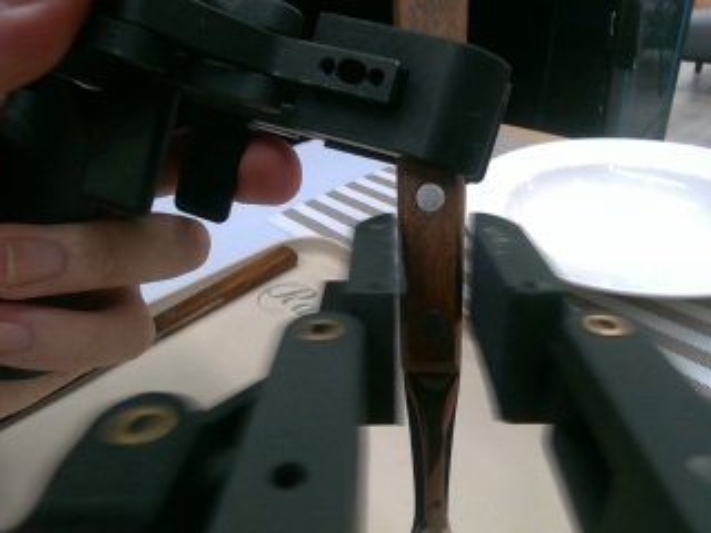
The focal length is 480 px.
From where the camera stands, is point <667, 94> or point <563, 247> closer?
point <563, 247>
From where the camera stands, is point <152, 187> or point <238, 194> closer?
point <152, 187>
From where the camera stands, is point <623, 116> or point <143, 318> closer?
point <143, 318>
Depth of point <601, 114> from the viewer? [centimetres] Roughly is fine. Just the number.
138
